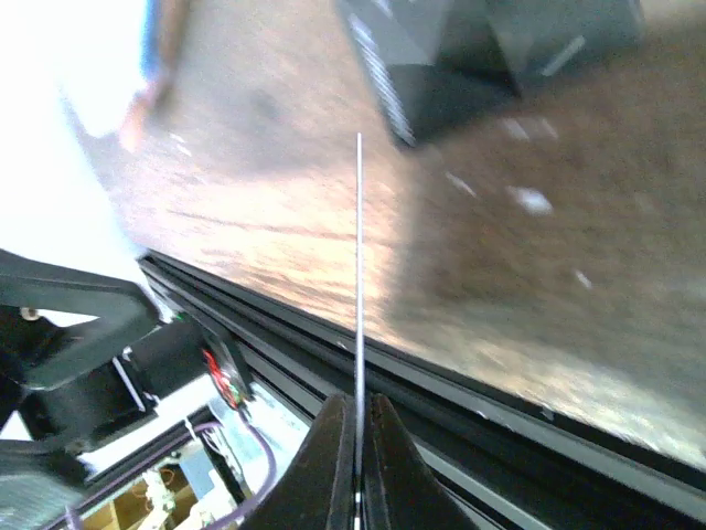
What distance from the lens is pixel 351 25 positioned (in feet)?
0.32

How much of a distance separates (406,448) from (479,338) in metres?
0.05

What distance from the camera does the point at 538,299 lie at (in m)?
0.09

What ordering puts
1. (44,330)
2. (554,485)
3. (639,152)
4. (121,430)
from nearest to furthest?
(639,152), (554,485), (44,330), (121,430)

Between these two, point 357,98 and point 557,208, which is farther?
point 357,98

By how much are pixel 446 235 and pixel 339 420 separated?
0.05 m

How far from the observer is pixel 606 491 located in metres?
0.11

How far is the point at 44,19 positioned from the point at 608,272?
0.48 m

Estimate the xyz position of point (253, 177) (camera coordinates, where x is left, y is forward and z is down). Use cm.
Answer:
(4.0, 17.6, -3.6)

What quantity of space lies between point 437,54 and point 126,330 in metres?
0.12

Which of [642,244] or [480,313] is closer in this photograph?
[642,244]

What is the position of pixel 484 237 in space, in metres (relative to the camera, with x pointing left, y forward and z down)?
(-0.029, 0.094, -0.006)

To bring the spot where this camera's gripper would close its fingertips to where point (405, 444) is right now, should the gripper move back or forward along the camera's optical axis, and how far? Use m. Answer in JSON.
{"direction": "back", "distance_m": 0.026}

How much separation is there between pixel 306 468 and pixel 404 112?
0.244 ft

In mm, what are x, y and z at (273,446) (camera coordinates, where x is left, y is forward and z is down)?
(77, 425, 180)

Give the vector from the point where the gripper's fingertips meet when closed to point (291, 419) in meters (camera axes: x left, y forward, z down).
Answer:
(0.044, 0.214, 0.076)

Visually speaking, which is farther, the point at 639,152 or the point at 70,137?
the point at 70,137

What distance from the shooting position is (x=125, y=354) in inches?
14.86

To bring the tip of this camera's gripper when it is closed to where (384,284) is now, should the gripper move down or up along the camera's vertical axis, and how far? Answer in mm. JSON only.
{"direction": "up", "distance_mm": 28}

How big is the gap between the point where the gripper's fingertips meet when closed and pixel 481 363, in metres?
0.04

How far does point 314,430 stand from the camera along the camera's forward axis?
7.5 centimetres

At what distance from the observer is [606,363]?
0.09 metres

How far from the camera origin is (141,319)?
0.13 metres

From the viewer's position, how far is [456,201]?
96 millimetres

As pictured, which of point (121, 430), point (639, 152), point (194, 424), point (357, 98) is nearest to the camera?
point (639, 152)

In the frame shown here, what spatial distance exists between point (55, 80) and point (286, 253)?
471mm

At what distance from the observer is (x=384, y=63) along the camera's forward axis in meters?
0.09
